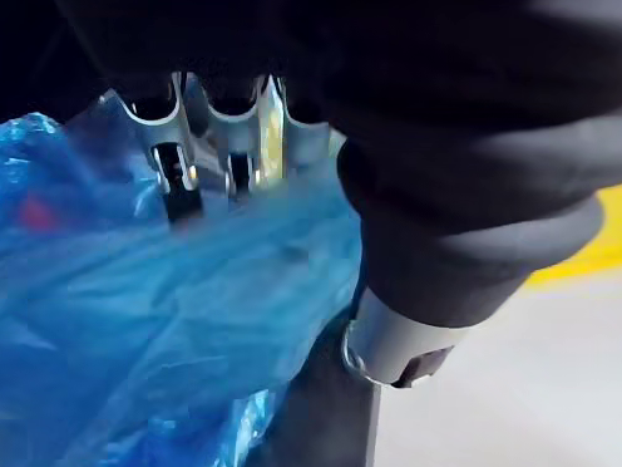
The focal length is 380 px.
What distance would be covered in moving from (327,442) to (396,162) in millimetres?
102

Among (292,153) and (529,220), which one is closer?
(529,220)

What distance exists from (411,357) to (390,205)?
0.06m

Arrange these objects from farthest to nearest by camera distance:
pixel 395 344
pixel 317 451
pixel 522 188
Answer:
pixel 317 451 > pixel 395 344 > pixel 522 188

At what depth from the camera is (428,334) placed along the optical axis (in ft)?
0.32

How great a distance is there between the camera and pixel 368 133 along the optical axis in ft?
0.22

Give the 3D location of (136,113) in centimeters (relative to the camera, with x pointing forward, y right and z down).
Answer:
(11.4, -5.2, -3.5)

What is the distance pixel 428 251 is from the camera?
7.5 cm

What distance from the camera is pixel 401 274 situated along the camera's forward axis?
0.279 feet

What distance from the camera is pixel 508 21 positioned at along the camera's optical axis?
0.157ft

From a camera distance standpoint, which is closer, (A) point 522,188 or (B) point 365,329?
(A) point 522,188

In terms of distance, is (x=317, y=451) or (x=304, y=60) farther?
(x=317, y=451)

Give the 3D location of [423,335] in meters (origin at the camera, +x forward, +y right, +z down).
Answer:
(0.097, 0.029, 0.027)

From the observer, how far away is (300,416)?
142mm

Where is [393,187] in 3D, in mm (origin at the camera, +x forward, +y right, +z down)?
(71, 15, -8)

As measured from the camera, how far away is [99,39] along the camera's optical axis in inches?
3.09

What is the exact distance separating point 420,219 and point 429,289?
0.064ft

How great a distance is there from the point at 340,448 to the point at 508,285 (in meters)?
0.08

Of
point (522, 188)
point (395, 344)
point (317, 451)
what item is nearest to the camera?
point (522, 188)

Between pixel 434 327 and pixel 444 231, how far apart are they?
0.03 metres

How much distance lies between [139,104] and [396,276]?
0.09 meters

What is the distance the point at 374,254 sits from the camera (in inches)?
3.51

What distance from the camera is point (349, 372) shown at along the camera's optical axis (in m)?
0.13
